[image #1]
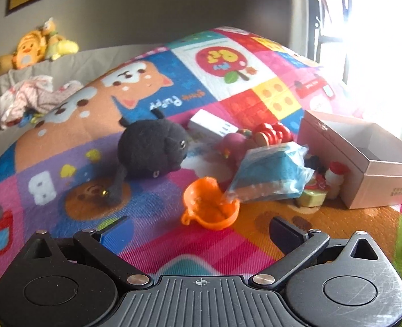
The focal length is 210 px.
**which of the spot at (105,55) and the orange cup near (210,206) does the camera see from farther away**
spot at (105,55)

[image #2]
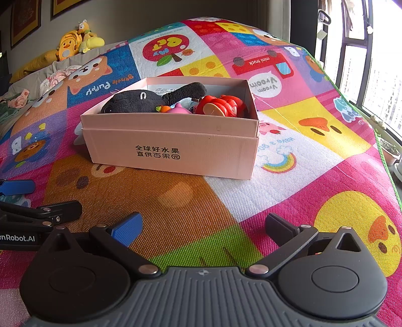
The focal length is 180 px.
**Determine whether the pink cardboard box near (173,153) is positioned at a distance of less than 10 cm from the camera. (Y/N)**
N

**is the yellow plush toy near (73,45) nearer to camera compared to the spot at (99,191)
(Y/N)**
N

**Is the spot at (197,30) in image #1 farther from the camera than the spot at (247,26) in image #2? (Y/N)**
Y

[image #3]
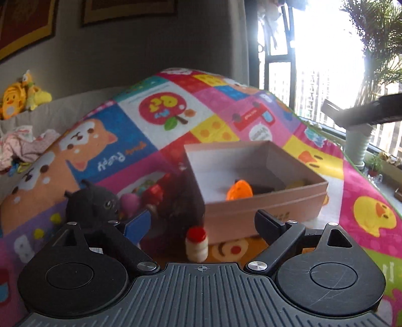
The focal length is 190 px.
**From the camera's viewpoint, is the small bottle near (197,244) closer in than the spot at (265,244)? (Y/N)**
Y

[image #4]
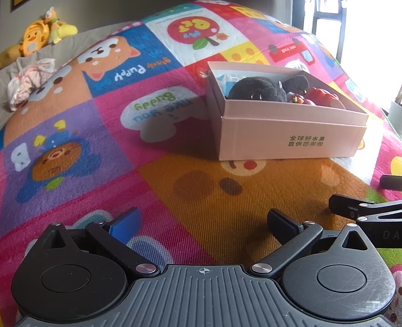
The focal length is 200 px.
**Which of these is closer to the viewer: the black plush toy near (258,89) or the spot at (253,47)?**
black plush toy near (258,89)

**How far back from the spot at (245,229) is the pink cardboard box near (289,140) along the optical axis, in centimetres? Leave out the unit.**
4.7

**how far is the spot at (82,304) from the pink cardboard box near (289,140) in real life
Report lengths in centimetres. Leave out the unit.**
21.1

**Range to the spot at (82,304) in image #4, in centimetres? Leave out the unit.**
3.8

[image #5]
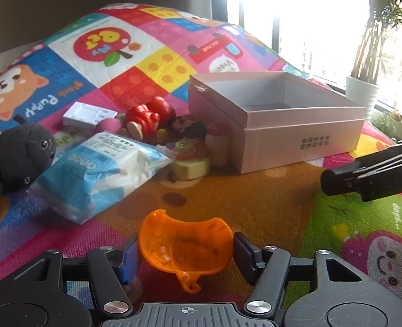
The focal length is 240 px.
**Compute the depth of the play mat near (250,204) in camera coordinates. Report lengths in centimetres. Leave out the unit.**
21.3

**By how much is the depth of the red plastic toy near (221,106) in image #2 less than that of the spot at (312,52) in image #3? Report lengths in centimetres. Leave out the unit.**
188.9

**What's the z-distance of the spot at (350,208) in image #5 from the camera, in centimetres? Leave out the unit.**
20.2

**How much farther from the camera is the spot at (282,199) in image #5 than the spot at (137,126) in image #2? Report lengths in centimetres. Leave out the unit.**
4.3

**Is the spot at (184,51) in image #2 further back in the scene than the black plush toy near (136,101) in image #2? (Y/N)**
Y

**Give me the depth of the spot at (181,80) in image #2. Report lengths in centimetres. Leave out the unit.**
31.9

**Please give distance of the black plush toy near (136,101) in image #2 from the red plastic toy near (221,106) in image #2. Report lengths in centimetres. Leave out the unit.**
9.3

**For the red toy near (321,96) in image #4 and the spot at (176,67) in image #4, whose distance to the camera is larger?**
spot at (176,67) in image #4

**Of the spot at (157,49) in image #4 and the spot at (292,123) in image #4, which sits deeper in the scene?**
spot at (157,49) in image #4

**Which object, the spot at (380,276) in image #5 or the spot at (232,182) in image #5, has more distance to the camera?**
spot at (232,182) in image #5

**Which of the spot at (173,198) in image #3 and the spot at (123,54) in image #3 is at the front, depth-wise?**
spot at (173,198) in image #3

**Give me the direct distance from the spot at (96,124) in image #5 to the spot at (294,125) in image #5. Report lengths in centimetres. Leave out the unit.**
24.4

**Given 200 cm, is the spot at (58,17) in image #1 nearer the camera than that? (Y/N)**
Y

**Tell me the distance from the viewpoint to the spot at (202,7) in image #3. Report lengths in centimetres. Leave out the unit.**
79.3

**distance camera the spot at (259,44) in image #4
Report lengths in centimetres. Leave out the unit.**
41.1

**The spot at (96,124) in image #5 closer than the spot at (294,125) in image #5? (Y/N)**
N

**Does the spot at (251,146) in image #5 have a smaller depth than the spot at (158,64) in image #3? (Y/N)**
Y

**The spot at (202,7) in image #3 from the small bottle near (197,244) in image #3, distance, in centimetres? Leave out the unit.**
115.6

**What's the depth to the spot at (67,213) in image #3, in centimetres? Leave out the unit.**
21.2

